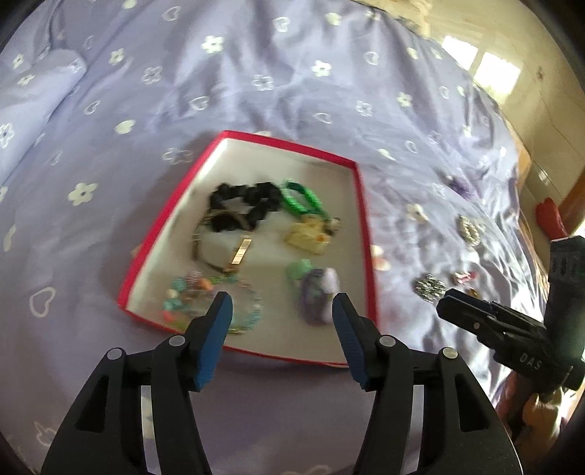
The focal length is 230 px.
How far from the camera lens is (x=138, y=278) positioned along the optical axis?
16.5 centimetres

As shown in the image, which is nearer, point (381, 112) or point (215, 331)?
point (215, 331)

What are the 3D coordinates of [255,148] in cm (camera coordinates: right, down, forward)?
(-4.1, -14.1, 32.5)

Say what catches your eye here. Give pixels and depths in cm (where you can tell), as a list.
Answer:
- shallow red box (360, 205): 27.3 cm
- tiled floor (527, 80)
- black scrunchie (241, 205): 24.7 cm
- yellow clip (307, 238): 22.1 cm
- bedspread (293, 73): 38.4 cm

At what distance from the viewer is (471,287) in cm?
25.5

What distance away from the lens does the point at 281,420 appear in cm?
12.6

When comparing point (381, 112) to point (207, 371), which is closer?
point (207, 371)

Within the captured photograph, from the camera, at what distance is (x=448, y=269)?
0.267 m

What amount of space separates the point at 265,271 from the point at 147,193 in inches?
6.60

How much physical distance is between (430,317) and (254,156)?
1.049 ft

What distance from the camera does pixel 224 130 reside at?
0.999 ft

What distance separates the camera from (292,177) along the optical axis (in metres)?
0.307

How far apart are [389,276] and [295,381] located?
156 millimetres

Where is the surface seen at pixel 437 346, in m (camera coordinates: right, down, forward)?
(0.170, 0.116, 0.184)

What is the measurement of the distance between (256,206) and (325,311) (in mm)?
126

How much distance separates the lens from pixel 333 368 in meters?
0.157

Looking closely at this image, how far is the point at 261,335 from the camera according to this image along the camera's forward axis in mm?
175

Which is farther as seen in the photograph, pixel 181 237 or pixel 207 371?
pixel 181 237
